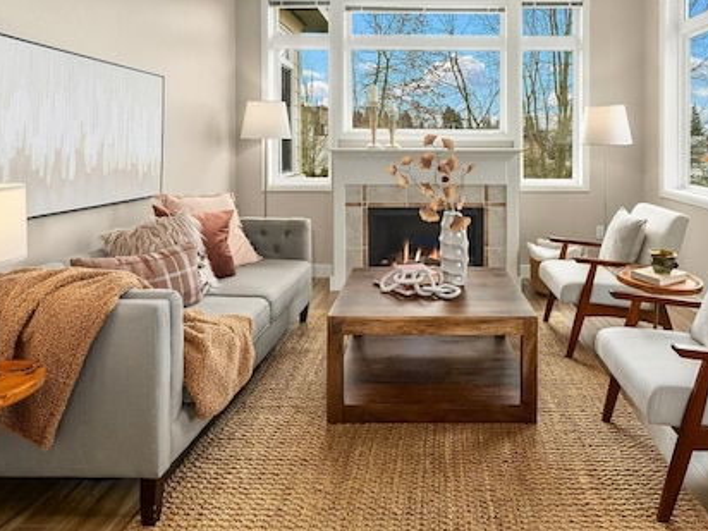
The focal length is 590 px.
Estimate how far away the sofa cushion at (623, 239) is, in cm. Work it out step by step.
Endpoints: (624, 209), (607, 261)
Real size ≈ 34.1 cm
Size in pixels = √((624 − 607)² + (261 − 209)²) = 55 px
Depth = focal length × real size ÷ size in pixels = 590 × 34.1 ÷ 55 = 365.8 cm
